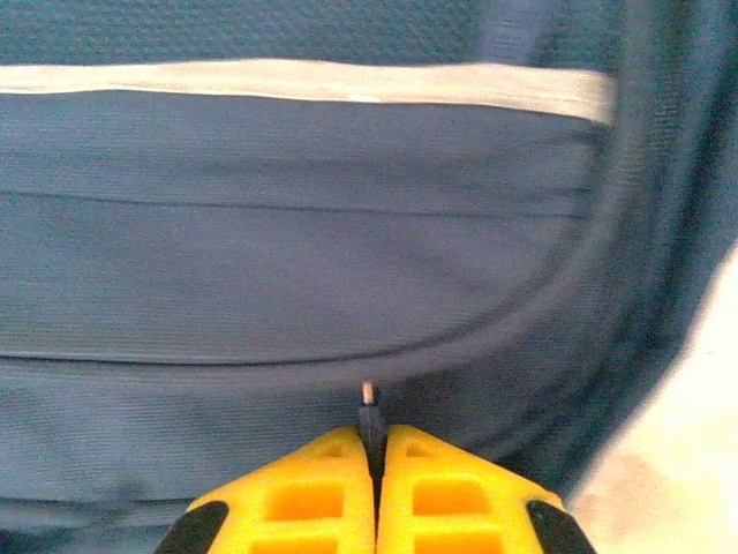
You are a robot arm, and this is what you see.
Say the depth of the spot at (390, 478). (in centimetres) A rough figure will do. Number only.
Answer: 7
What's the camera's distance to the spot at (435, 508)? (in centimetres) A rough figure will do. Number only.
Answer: 7
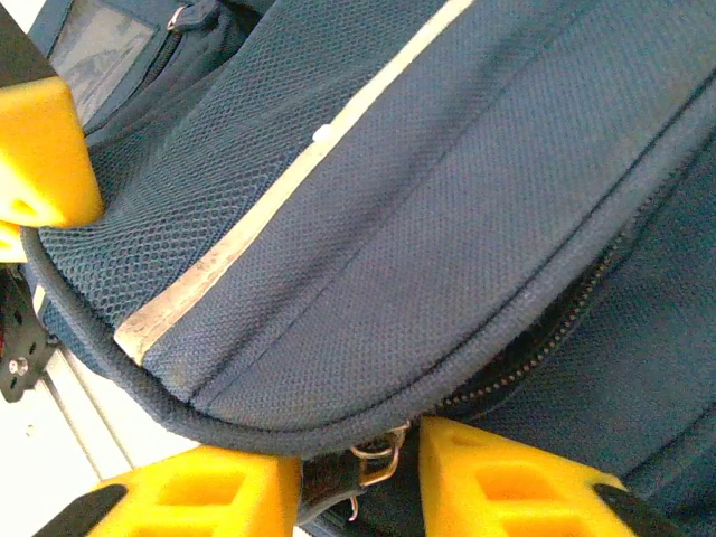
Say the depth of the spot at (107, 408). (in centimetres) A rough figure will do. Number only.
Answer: 30
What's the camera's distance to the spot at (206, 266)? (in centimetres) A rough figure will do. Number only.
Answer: 9
